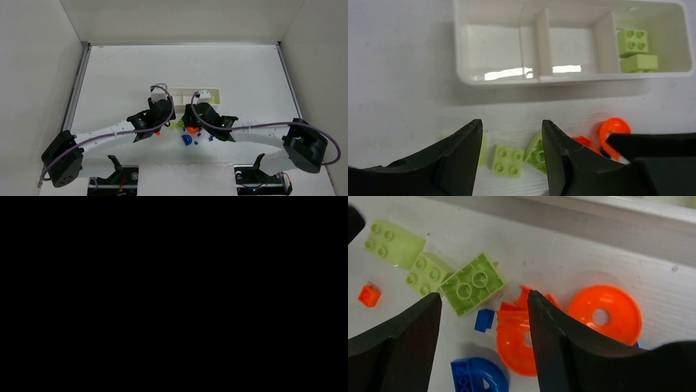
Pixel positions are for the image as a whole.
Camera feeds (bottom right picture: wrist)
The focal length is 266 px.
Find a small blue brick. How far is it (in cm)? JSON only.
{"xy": [484, 320], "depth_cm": 20.7}
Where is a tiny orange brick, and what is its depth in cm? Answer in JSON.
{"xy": [369, 294], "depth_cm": 25.3}
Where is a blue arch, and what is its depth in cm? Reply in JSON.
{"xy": [479, 383], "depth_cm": 21.1}
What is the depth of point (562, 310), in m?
0.20
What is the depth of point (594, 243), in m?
0.20
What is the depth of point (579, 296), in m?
0.18
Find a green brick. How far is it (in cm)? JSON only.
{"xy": [473, 283], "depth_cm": 20.5}
